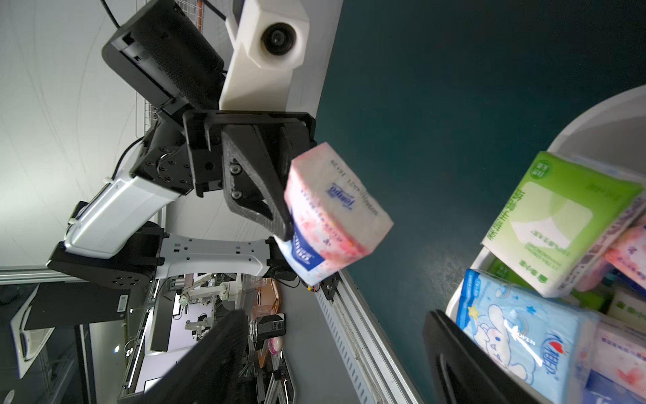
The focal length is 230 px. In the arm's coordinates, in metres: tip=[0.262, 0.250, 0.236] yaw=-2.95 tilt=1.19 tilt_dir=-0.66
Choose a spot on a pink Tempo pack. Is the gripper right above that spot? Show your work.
Pink Tempo pack: at (324, 239)
Going straight down, the gripper lands at: (503, 308)
Error right in the image ≈ -0.001 m
Error up in the image ≈ 0.034 m
Image right, in the arm's axes = (cos(yaw), sin(yaw)) = (cos(-2.95), sin(-2.95)) = (-0.982, -0.190)
Image up, in the arm's axes = (-sin(yaw), cos(yaw)) = (0.190, -0.982)
Move = error right × image right + error up × image up = -0.001 × (-0.982, -0.190) + 0.034 × (0.190, -0.982) = (0.007, -0.033) m
Goal = tip + move = (0.262, 0.250) + (0.007, -0.033) = (0.269, 0.217) m
Distance to move = √(0.007² + (-0.033)²) = 0.034 m
Lined up (within 0.02 m)? 0.034 ≥ 0.02, so no
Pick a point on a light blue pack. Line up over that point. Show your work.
Light blue pack: at (535, 334)
Going straight down, the gripper lands at: (503, 308)
Error right in the image ≈ 0.016 m
Error up in the image ≈ -0.013 m
Image right, in the arm's axes = (cos(yaw), sin(yaw)) = (cos(-2.95), sin(-2.95)) = (-0.982, -0.190)
Image up, in the arm's axes = (-sin(yaw), cos(yaw)) = (0.190, -0.982)
Move = error right × image right + error up × image up = 0.016 × (-0.982, -0.190) + (-0.013) × (0.190, -0.982) = (-0.018, 0.010) m
Goal = tip + move = (0.262, 0.250) + (-0.018, 0.010) = (0.244, 0.260) m
Distance to move = √((-0.018)² + 0.010²) = 0.021 m
Lined up to begin with (within 0.02 m)? 0.021 ≥ 0.02, so no
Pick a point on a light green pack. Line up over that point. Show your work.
Light green pack: at (570, 208)
Going straight down, the gripper lands at: (503, 308)
Error right in the image ≈ 0.050 m
Error up in the image ≈ 0.058 m
Image right, in the arm's axes = (cos(yaw), sin(yaw)) = (cos(-2.95), sin(-2.95)) = (-0.982, -0.190)
Image up, in the arm's axes = (-sin(yaw), cos(yaw)) = (0.190, -0.982)
Move = error right × image right + error up × image up = 0.050 × (-0.982, -0.190) + 0.058 × (0.190, -0.982) = (-0.038, -0.066) m
Goal = tip + move = (0.262, 0.250) + (-0.038, -0.066) = (0.224, 0.184) m
Distance to move = √((-0.038)² + (-0.066)²) = 0.076 m
Lined up to begin with (within 0.02 m)? 0.076 ≥ 0.02, so no
